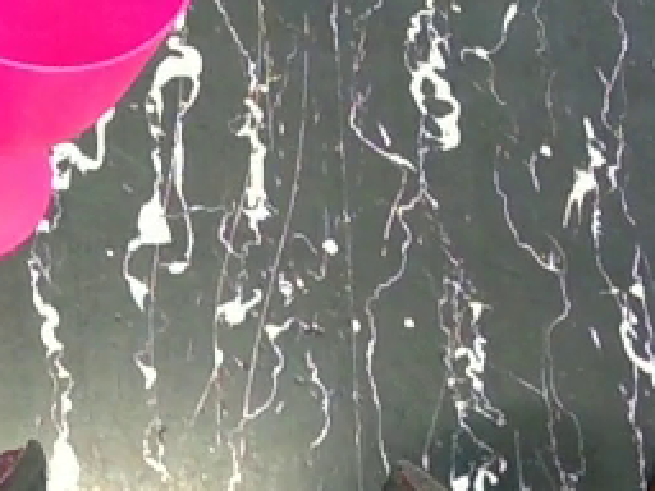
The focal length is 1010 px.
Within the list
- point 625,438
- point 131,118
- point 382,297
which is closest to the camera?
point 131,118

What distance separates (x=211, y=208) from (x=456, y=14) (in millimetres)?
175

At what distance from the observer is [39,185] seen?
38.9 centimetres

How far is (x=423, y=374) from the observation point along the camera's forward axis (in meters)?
0.444

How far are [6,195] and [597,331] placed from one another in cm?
28.3

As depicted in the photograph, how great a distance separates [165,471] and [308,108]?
177 millimetres

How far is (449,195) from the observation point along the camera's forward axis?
1.574 feet

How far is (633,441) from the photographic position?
1.588 feet

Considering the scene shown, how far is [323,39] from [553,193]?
136 mm

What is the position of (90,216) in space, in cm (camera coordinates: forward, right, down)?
(39.7, -9.4, -1.2)

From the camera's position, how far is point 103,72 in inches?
9.36

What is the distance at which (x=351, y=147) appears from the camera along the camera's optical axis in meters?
0.464

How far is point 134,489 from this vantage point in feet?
1.214

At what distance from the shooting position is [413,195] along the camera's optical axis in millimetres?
471

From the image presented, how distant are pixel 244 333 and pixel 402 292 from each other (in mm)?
80

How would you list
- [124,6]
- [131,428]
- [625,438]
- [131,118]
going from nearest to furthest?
[124,6], [131,428], [131,118], [625,438]

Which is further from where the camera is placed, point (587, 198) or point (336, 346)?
point (587, 198)

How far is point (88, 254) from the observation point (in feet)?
1.285

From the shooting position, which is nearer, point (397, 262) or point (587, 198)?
point (397, 262)

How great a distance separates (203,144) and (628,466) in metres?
0.247

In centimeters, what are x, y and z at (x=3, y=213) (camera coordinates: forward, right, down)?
(37.9, -12.4, -1.3)

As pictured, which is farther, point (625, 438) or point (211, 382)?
point (625, 438)

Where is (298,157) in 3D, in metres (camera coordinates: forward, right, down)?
(0.449, -0.014, -0.038)
